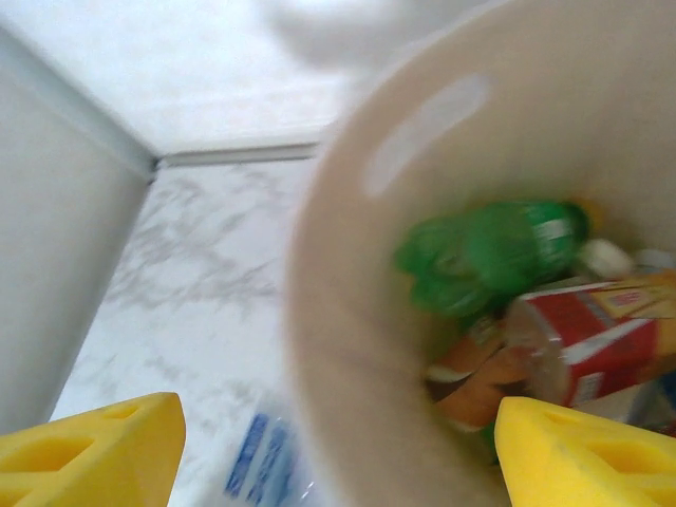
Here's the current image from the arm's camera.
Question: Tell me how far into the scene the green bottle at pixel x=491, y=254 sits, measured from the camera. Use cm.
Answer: 23.5 cm

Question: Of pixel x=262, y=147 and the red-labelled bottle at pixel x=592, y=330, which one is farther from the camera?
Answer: Pixel x=262, y=147

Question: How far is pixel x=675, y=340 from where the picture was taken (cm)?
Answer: 21.3 cm

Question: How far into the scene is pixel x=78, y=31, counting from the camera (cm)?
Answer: 53.2 cm

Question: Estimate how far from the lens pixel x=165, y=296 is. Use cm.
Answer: 61.0 cm

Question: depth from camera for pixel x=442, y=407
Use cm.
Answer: 28.8 cm

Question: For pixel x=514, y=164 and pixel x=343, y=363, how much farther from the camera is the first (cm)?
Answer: 8.2 cm

